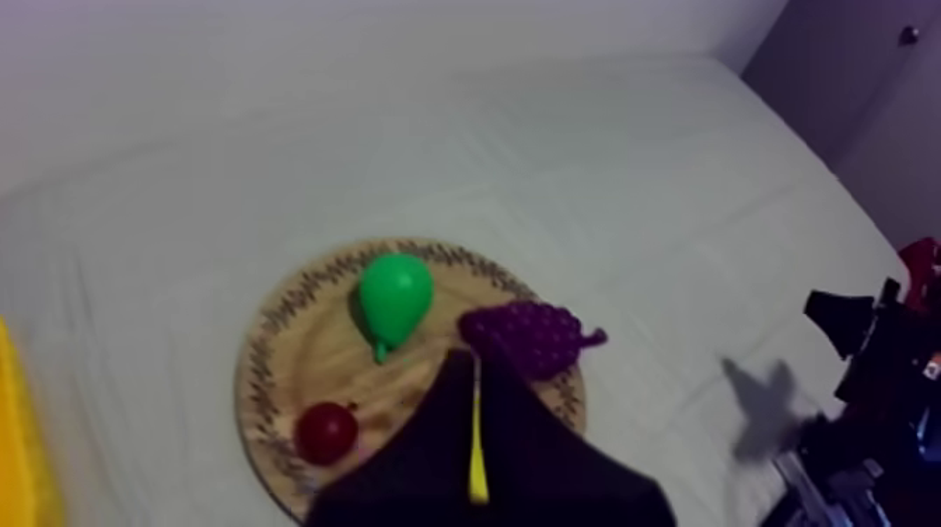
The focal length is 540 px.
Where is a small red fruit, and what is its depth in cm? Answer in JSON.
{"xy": [328, 426], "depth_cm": 41.3}
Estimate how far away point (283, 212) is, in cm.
58.4
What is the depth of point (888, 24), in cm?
105.5
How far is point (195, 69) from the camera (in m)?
0.53
